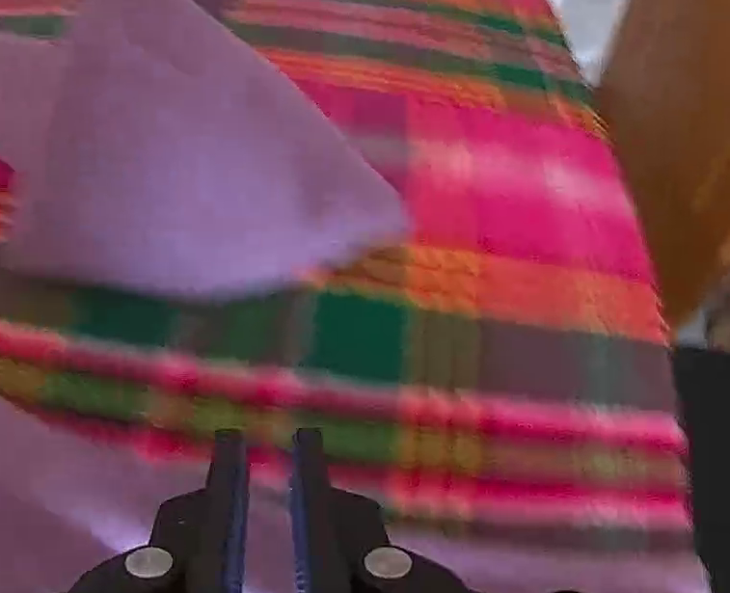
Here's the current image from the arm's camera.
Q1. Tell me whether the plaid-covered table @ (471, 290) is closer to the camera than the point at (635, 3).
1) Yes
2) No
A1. 1

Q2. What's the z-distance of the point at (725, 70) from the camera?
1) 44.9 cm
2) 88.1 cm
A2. 2

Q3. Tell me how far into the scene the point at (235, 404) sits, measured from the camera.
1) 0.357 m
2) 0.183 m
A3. 2

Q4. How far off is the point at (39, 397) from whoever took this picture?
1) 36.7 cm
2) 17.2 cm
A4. 2

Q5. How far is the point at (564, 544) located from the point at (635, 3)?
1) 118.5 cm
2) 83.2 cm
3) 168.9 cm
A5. 3

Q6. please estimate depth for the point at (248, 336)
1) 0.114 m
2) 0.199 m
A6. 2

